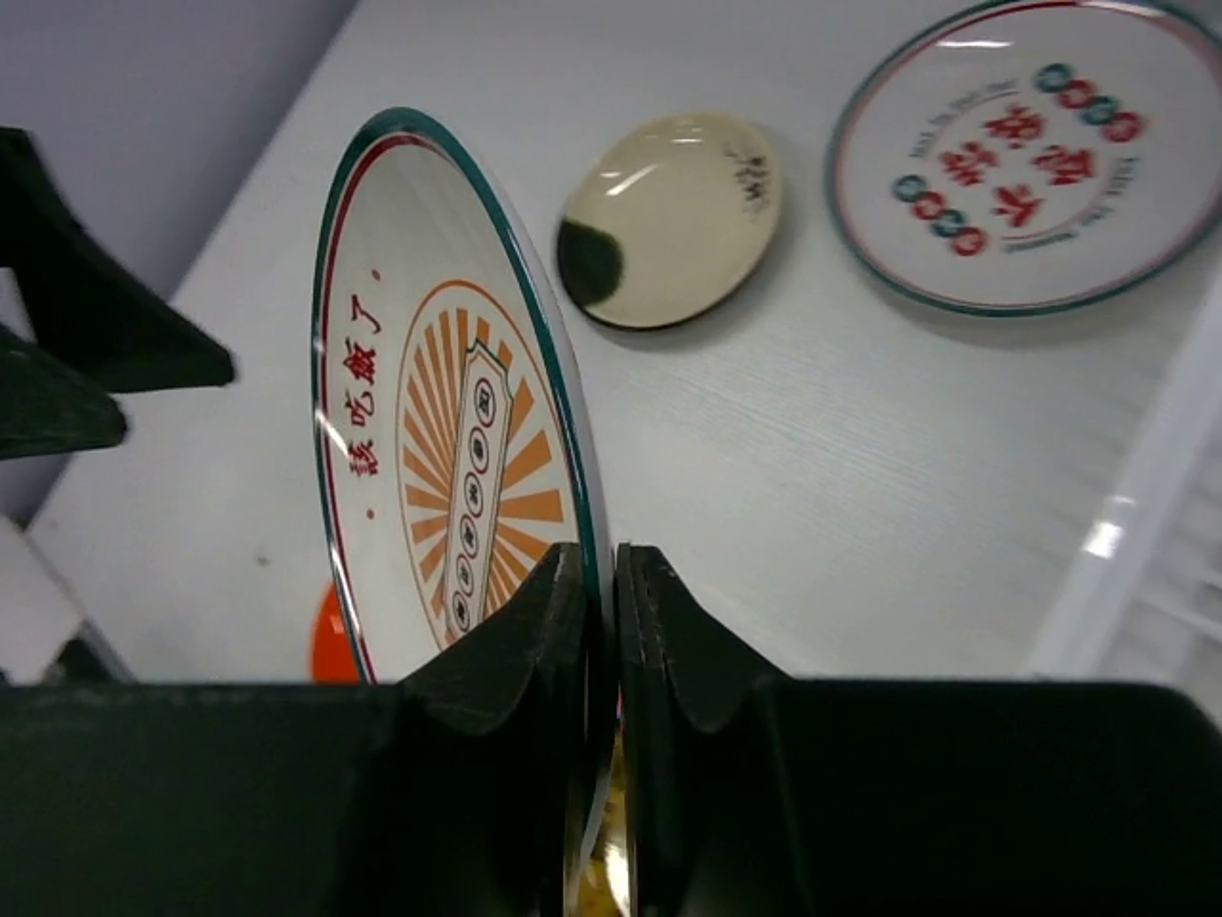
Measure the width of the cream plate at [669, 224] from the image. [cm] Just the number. 15.3
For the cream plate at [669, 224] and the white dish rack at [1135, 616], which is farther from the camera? cream plate
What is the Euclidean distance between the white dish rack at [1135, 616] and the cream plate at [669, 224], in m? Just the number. 0.332
